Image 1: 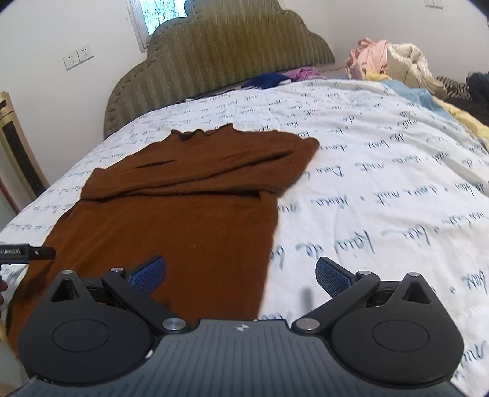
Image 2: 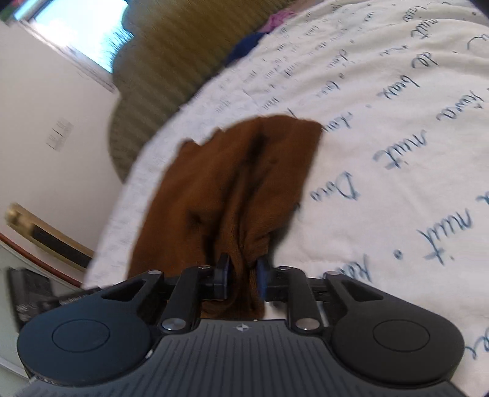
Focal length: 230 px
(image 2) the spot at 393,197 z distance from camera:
4.6 inches.
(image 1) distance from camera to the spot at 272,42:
55.3 inches.
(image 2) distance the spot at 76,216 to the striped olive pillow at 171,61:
40.8 inches.
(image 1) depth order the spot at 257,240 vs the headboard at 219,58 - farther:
The headboard at 219,58.
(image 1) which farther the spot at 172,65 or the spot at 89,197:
The spot at 172,65.
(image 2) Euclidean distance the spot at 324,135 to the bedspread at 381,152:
2.5 inches.
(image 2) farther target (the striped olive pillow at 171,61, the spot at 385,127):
The striped olive pillow at 171,61.
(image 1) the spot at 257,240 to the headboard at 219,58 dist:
56.3 inches.
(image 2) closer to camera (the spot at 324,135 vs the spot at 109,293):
The spot at 109,293.
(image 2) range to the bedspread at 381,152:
5.3 inches.
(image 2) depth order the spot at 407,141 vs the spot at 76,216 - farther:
The spot at 76,216.
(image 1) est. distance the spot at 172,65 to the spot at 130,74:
10.0 inches.
